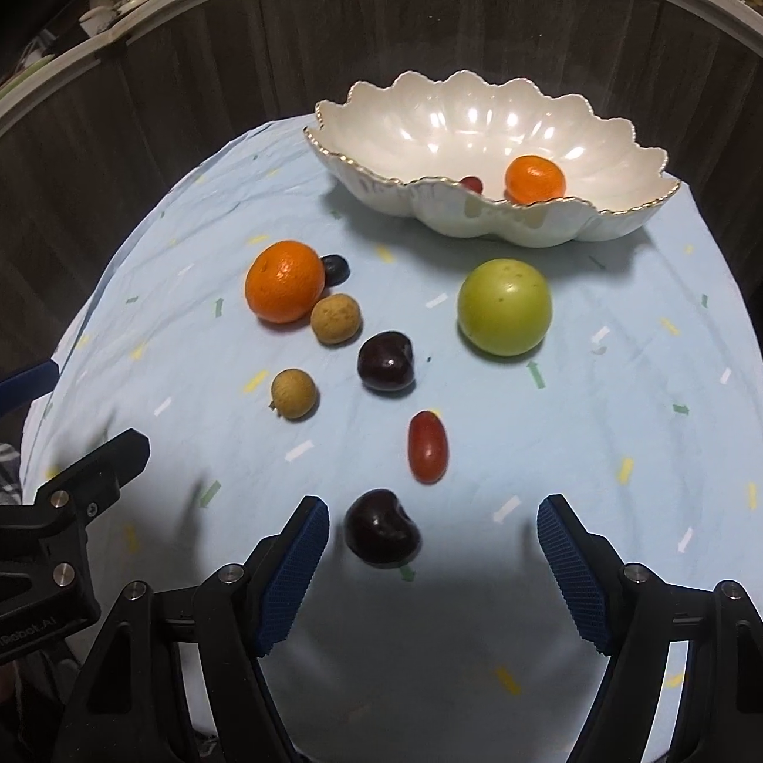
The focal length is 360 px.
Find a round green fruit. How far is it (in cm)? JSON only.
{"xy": [503, 303], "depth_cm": 15.5}
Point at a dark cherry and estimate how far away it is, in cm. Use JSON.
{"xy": [334, 266], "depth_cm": 20.1}
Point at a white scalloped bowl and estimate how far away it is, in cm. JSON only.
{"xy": [399, 144], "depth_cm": 27.3}
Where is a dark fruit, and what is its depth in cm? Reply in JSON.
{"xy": [383, 536], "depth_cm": 12.6}
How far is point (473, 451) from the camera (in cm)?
16.2
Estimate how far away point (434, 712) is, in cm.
10.8
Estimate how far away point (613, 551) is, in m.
0.08
